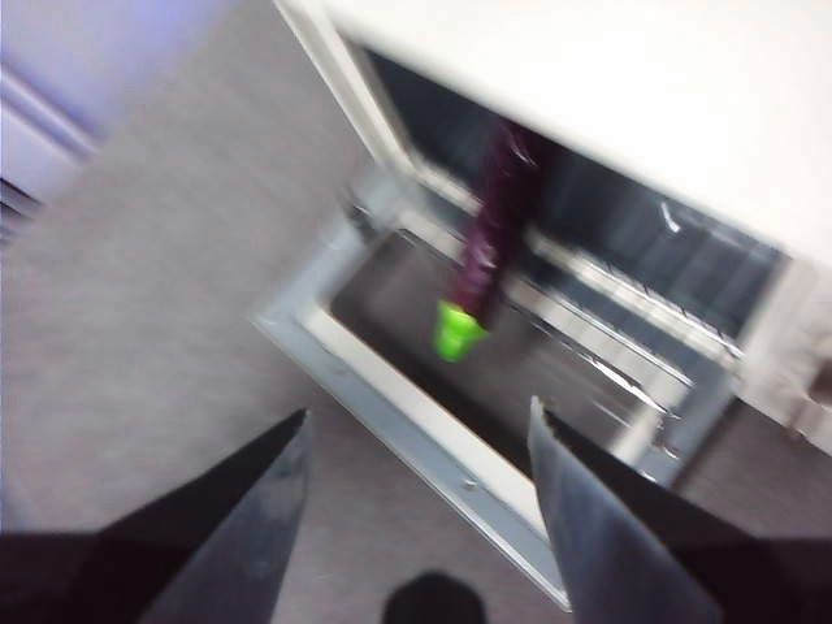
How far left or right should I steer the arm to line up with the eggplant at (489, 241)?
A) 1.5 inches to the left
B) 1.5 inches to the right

B

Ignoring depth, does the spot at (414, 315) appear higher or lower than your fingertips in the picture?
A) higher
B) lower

A

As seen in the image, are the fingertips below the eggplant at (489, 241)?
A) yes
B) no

A

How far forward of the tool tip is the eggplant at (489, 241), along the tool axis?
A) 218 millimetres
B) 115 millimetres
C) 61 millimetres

A

